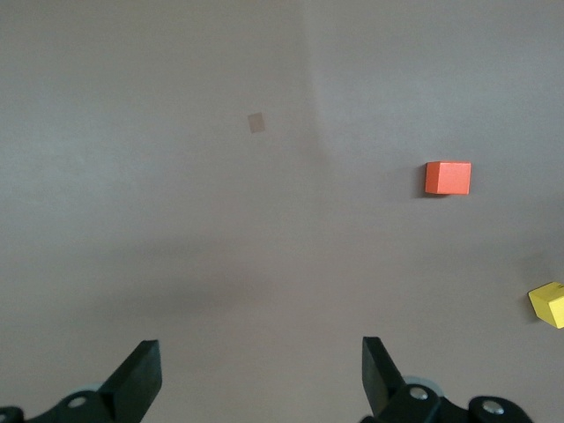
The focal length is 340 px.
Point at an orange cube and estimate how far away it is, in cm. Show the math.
Pixel: (448, 176)
Opposite edges: (448, 161), (448, 195)
Apparent span = 195 − 161 = 34 px
Physical span ≈ 5.0 cm
Distance from the camera = focal length × physical span ÷ apparent span = 340 × 5.0 ÷ 34 = 50.0 cm
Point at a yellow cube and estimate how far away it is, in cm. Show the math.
Pixel: (548, 304)
Opposite edges: (545, 284), (545, 322)
Apparent span = 322 − 284 = 38 px
Physical span ≈ 6.3 cm
Distance from the camera = focal length × physical span ÷ apparent span = 340 × 6.3 ÷ 38 = 56.4 cm
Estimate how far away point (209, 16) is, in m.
0.526
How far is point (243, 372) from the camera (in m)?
0.600
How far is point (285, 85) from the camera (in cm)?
53.9
